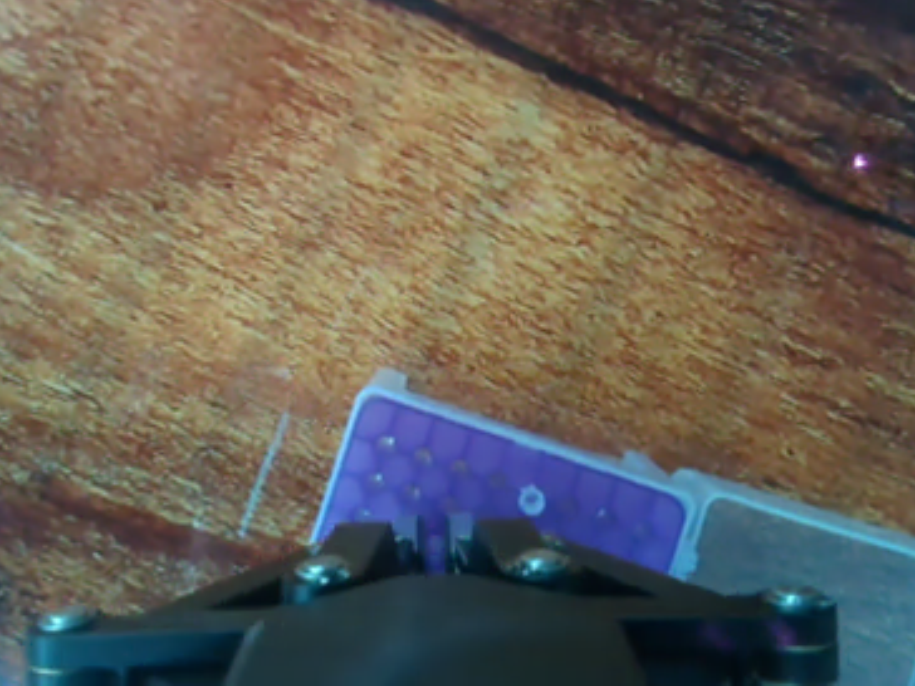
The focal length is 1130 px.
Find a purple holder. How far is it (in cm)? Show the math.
Pixel: (431, 463)
Edges: (340, 450), (679, 547)
Size in the image = sqrt((679 - 340)^2 + (547 - 450)^2) = 353 px
Physical size ≈ 8.1 cm
Distance from the camera = focal length * physical size / size in the image = 1130 * 8.1 / 353 = 25.9 cm
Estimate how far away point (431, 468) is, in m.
0.263
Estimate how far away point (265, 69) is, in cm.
30.8
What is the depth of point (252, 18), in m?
0.308
